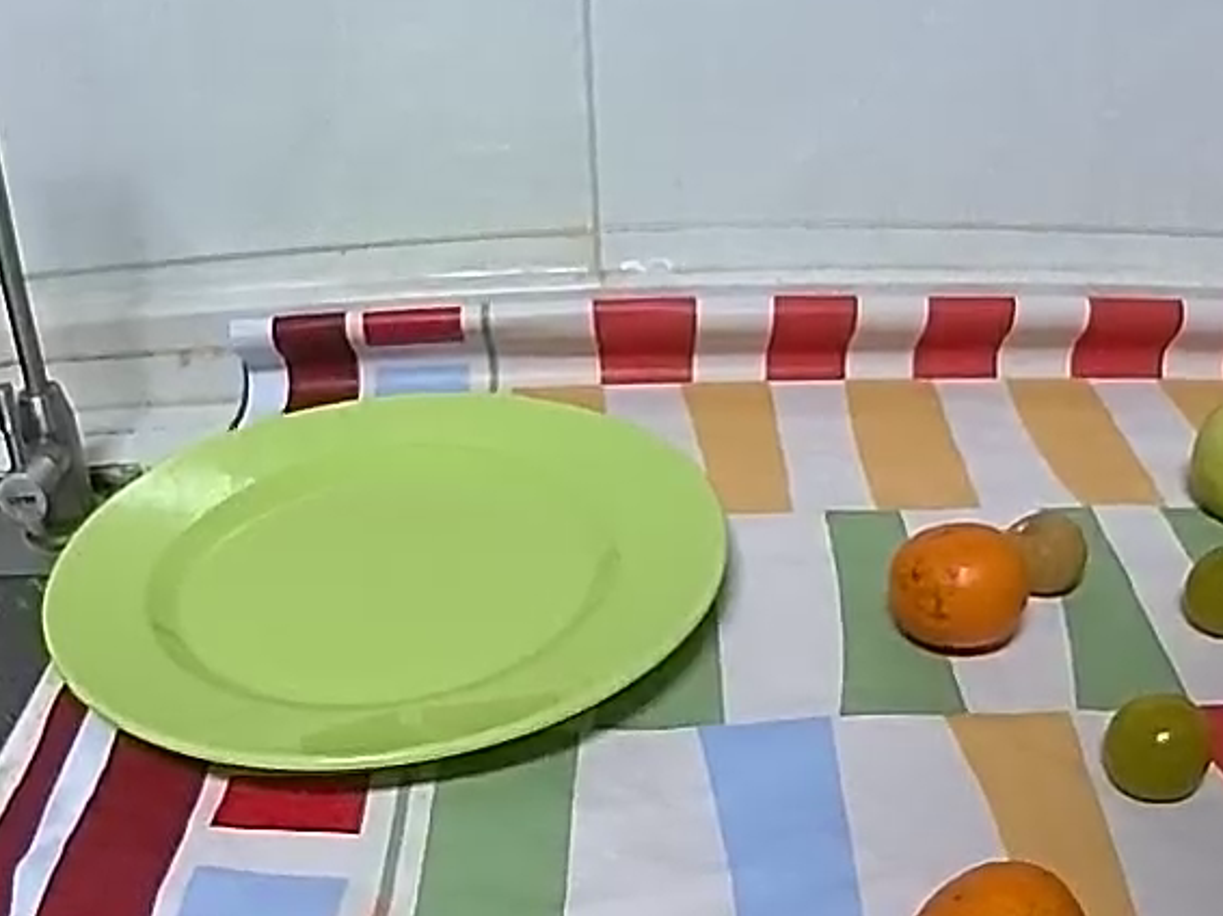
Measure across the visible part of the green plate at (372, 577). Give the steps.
True span ≈ 21.7 cm
Edges: (46, 631), (725, 534)
Span in pixels = √((725 - 46)² + (631 - 534)²) = 686 px
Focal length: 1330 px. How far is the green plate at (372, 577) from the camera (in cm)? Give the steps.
Depth = focal length × true span / span in pixels = 1330 × 21.7 / 686 = 42.1 cm
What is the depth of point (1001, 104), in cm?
51.8
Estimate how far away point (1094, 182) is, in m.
0.536
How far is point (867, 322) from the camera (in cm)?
54.2
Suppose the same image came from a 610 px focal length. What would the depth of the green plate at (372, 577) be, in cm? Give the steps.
Depth = focal length × true span / span in pixels = 610 × 21.7 / 686 = 19.3 cm
